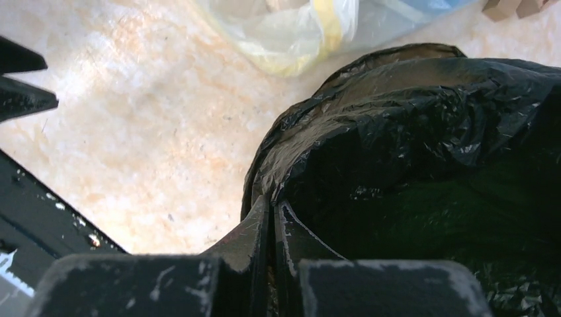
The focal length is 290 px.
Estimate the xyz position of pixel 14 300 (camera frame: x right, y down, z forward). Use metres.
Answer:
(-0.359, 0.190, 0.384)

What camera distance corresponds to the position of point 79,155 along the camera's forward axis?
36.2 cm

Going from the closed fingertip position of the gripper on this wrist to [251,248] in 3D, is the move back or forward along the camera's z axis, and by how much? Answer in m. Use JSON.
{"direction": "back", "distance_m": 0.069}

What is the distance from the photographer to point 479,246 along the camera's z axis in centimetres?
21.7

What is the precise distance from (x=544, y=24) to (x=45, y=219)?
716 millimetres

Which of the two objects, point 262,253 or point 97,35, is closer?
point 262,253

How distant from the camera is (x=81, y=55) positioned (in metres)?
0.34

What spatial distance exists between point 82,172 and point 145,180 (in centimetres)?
8.0

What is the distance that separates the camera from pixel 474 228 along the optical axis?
0.21 meters

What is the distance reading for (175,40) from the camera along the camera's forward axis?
34.7 centimetres

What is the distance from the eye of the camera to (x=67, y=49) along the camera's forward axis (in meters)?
0.34

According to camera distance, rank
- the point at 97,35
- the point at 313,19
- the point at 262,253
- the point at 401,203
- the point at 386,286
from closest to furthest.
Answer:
the point at 386,286 → the point at 262,253 → the point at 401,203 → the point at 313,19 → the point at 97,35

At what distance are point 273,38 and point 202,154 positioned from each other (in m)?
0.17

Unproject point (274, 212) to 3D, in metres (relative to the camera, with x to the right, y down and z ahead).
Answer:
(-0.003, 0.022, 0.119)

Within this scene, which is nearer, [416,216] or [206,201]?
[416,216]

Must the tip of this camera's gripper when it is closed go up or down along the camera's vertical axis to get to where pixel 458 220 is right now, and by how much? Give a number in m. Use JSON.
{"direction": "down", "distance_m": 0.025}

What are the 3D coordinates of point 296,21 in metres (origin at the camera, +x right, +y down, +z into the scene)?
(0.016, -0.143, 0.292)

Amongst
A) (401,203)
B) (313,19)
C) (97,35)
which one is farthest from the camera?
(97,35)

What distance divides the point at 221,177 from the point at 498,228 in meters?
0.30

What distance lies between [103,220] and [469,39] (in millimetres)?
550

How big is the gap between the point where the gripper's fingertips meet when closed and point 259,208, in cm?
3.1

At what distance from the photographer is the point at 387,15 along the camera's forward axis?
1.001ft

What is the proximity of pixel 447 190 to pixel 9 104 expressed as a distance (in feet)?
0.98

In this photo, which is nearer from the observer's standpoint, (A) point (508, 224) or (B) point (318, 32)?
(A) point (508, 224)

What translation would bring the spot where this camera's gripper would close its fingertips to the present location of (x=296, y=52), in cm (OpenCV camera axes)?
(1.9, -12.7, 13.3)

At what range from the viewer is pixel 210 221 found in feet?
1.30

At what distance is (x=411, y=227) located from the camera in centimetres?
21.2
